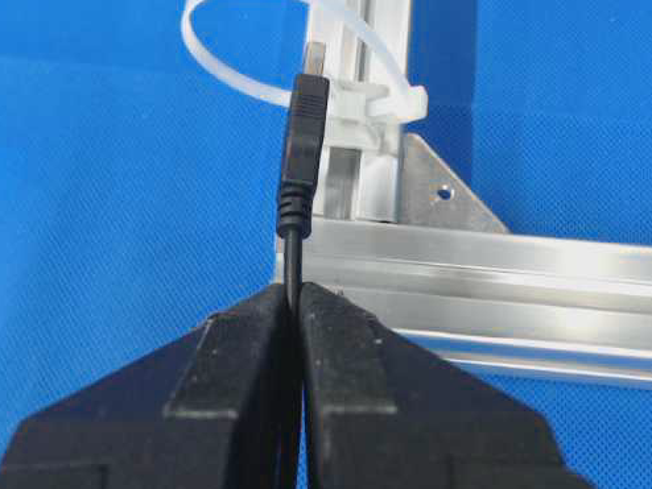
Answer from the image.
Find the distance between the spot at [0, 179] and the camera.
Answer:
I'd say 10.3 inches.
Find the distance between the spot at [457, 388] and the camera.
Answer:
I'd say 3.6 inches.
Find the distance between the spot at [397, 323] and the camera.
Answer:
I'd say 8.4 inches.
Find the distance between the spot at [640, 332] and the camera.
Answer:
I'd say 8.5 inches.
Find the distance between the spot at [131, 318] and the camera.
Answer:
I'd say 9.5 inches.
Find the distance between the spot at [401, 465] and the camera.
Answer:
I'd say 2.9 inches.
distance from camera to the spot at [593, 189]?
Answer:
Maybe 10.3 inches.
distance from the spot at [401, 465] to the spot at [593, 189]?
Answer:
Around 8.0 inches.
